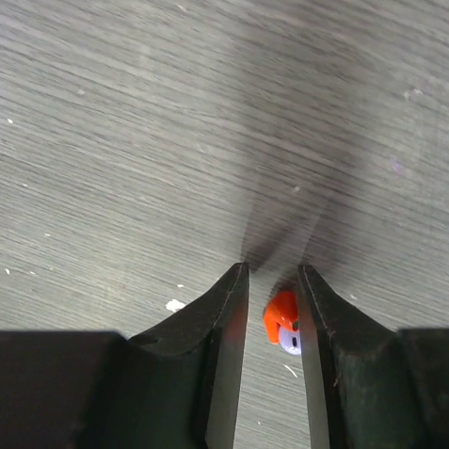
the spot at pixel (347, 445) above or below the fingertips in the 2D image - below
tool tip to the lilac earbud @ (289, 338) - 1.1 in
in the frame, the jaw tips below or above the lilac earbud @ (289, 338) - above
